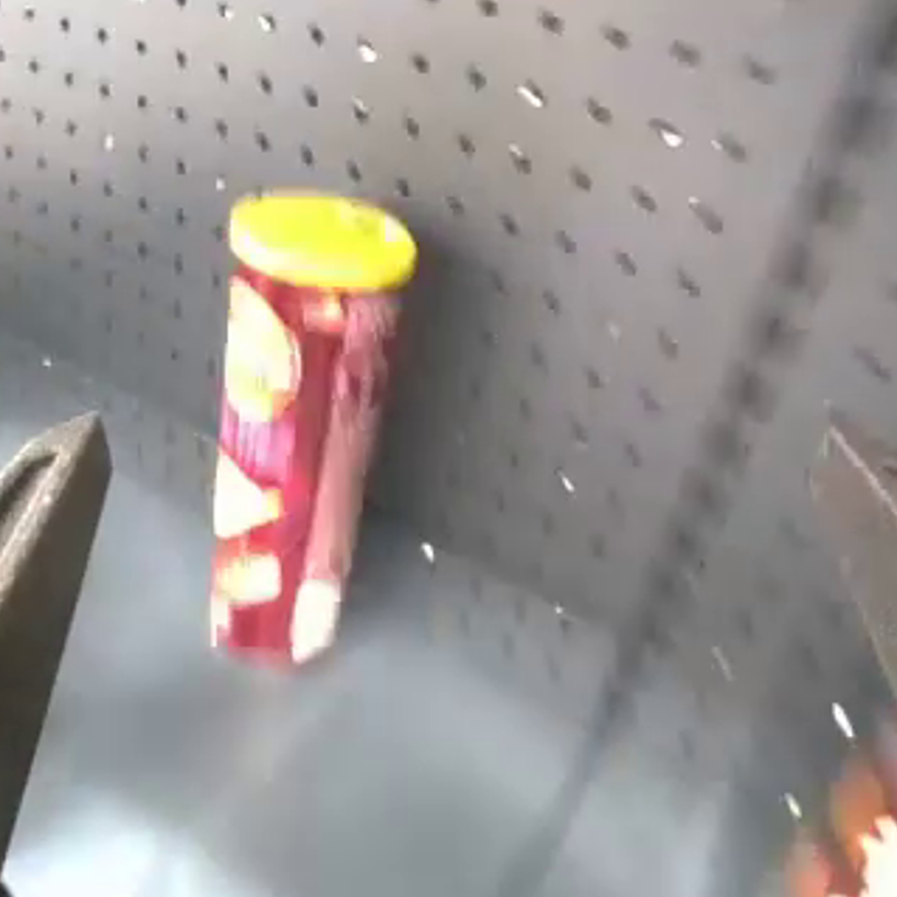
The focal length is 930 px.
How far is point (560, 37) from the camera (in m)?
0.312
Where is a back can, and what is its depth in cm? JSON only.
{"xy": [305, 423], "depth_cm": 35.1}
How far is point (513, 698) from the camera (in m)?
0.443
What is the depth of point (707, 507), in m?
0.351
